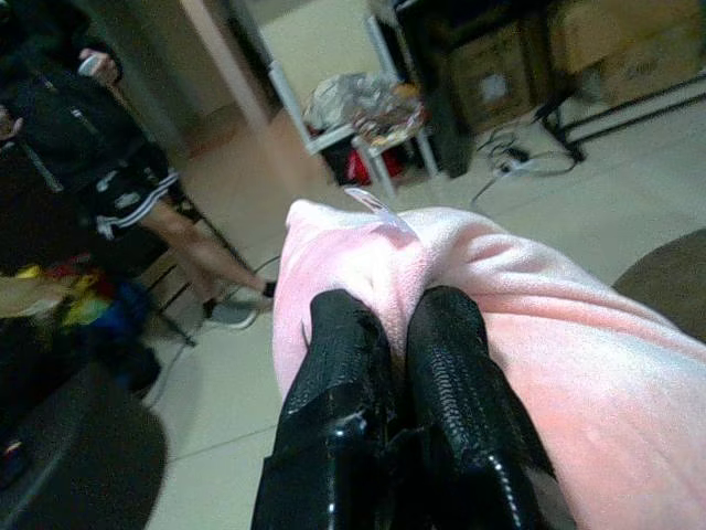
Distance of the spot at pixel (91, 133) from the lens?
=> The depth is 45.9 in.
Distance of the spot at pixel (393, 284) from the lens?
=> The depth is 3.5 in.
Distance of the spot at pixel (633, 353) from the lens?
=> The depth is 3.4 in.
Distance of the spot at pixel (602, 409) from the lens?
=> The depth is 3.1 in.
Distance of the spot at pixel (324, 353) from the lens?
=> The depth is 2.8 in.
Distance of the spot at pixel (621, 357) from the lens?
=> The depth is 3.4 in.
